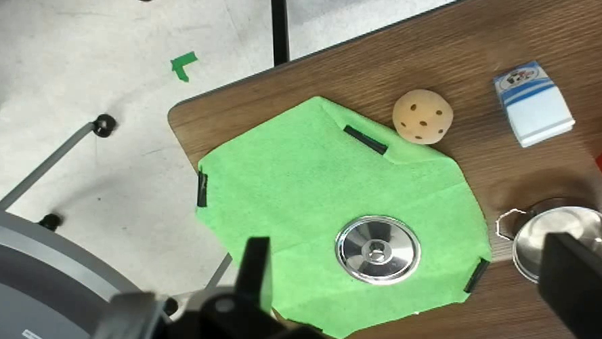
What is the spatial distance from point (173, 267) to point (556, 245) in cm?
166.4

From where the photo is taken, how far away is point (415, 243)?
0.550 m

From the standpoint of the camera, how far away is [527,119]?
37.3 cm

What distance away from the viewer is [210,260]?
1.655 m

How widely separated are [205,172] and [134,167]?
1036 millimetres

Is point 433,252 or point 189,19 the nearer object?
point 433,252

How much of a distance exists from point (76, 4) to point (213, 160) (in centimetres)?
97.9

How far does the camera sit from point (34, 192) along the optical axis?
5.427ft

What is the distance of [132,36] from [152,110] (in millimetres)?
204

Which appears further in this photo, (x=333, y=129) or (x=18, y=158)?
(x=18, y=158)

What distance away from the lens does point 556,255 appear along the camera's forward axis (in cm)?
14.6

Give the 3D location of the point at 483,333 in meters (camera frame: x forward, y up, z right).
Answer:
(0.589, -0.202, 0.224)

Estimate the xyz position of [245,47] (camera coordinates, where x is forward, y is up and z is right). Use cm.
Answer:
(127.4, 30.5, -13.8)

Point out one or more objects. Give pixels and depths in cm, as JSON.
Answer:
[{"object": "green cloth", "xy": [325, 177], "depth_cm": 54.0}]

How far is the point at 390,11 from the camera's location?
3.806ft

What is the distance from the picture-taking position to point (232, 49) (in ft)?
4.212

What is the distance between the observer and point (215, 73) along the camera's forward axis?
1.326m

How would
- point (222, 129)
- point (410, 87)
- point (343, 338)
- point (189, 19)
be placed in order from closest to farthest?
point (410, 87), point (222, 129), point (343, 338), point (189, 19)
